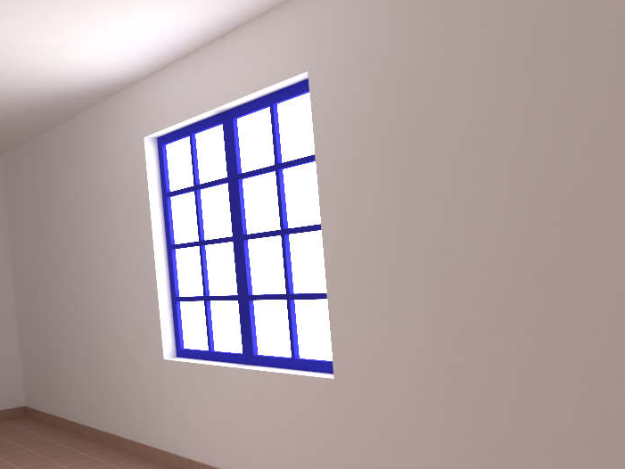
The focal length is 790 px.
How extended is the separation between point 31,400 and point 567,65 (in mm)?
6059

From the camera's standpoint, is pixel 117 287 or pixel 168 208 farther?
pixel 117 287

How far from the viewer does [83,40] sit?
4067 millimetres

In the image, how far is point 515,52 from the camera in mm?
2812

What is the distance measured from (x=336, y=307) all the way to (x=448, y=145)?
965 mm

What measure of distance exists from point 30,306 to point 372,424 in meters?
4.54

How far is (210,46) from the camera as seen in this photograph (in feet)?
14.3

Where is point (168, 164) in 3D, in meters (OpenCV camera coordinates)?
(-0.94, -0.46, 5.14)

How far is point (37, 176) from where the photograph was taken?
21.8ft

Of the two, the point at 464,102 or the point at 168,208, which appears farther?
the point at 168,208

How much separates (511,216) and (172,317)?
2809 mm

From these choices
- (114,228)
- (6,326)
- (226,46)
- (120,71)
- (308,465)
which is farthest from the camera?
(6,326)

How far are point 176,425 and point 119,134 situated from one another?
1.99 metres

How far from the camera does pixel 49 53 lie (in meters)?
4.24

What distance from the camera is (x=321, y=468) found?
12.4ft

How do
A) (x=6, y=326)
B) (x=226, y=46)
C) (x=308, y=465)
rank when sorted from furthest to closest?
(x=6, y=326) → (x=226, y=46) → (x=308, y=465)

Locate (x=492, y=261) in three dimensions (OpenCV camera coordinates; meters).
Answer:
(0.65, 0.10, 2.92)

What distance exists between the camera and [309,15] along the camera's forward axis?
3.68 m

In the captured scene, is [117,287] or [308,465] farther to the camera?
[117,287]

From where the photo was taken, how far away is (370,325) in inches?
136

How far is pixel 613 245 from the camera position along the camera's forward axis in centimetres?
255

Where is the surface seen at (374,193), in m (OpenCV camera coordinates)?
(0.26, -0.17, 3.40)

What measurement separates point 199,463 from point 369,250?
6.71 feet
